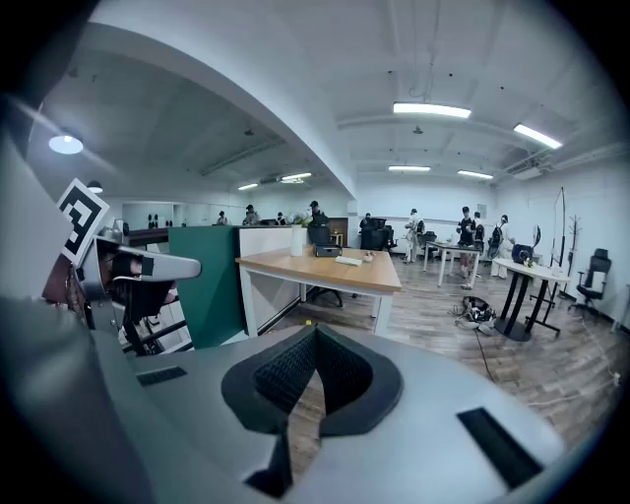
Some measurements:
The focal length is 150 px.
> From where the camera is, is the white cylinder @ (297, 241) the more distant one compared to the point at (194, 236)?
yes
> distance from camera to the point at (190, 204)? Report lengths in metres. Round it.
4.57 m
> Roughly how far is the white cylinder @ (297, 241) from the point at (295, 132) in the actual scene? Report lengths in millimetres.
1476 mm
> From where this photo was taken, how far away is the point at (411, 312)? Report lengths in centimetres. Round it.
156 cm
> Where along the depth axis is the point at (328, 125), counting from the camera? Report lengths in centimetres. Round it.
242 cm
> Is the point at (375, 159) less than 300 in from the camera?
yes
